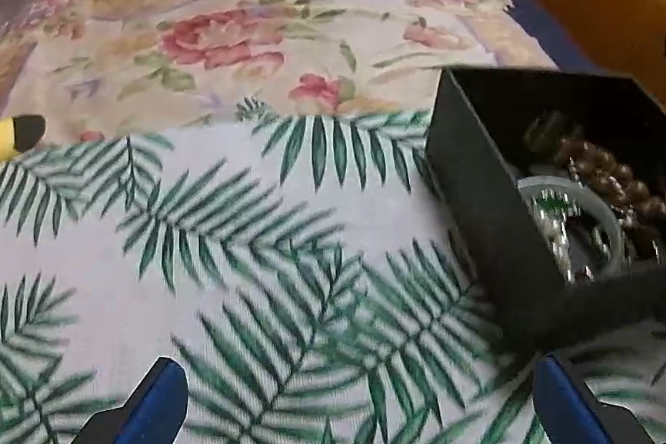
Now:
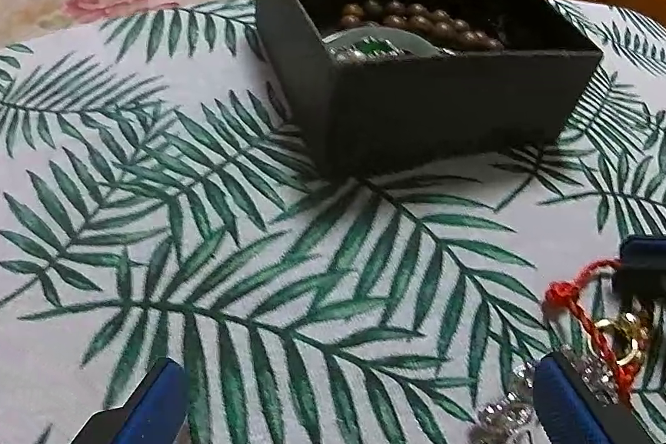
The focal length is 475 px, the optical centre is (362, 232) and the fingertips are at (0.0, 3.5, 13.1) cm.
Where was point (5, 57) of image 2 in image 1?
[142, 149]
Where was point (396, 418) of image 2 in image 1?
out of view
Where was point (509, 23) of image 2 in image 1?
out of view
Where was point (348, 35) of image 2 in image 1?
[528, 187]
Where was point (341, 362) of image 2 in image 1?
out of view
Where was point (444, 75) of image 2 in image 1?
[645, 282]
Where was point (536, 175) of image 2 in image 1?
out of view
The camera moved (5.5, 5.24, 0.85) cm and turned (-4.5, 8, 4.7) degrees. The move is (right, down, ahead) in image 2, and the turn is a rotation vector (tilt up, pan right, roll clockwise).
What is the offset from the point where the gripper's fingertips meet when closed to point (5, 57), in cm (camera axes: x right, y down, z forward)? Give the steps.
In image 1: (142, 149)
Lens distortion: too large to triangulate
Depth by eye ≈ 21.2 cm
Right of the camera ≈ -21.6 cm
Down from the camera ≈ -10.6 cm
Offset = (right, down, depth) - fingertips = (-21.6, -10.6, 21.2) - (0.0, 3.5, 13.1) = (-21.6, -14.1, 8.1) cm
Is that point where the fingertips would close? no
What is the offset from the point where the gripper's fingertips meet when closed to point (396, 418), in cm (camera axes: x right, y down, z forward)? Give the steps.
In image 1: out of view, so can't triangulate
Depth by eye ≈ 13.6 cm
Right of the camera ≈ 1.0 cm
Down from the camera ≈ 5.7 cm
Offset = (right, down, depth) - fingertips = (1.0, 5.7, 13.6) - (0.0, 3.5, 13.1) = (1.0, 2.2, 0.5) cm
Is that point where the fingertips would close? no
